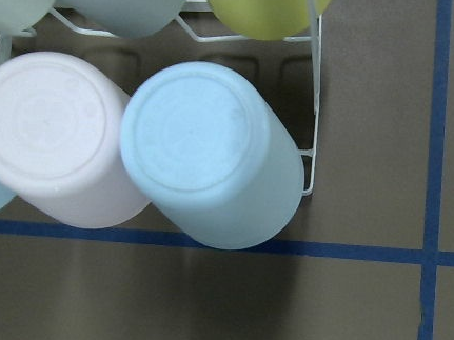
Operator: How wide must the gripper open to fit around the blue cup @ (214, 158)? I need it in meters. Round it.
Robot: Around 0.06m.
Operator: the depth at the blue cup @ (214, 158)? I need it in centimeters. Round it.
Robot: Around 18cm.
